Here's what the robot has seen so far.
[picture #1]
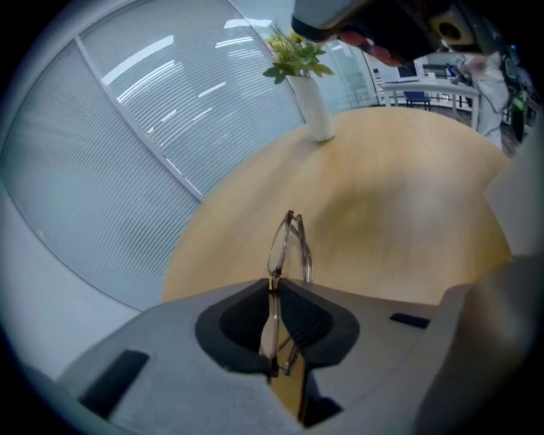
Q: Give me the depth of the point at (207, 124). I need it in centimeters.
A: 59.3
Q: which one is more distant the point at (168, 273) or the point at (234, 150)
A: point at (234, 150)
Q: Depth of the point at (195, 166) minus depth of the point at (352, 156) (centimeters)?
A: 42.9
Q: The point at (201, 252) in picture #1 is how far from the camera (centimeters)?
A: 26.5
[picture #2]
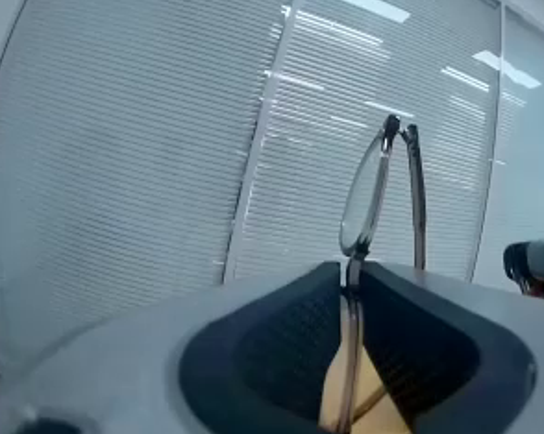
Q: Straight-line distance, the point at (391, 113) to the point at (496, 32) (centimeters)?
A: 84.5
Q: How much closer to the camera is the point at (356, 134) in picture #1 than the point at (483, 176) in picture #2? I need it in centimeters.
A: 78.0
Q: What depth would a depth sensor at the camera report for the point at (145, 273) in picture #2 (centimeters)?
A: 102.3
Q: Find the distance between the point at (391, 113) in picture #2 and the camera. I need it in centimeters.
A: 95.4
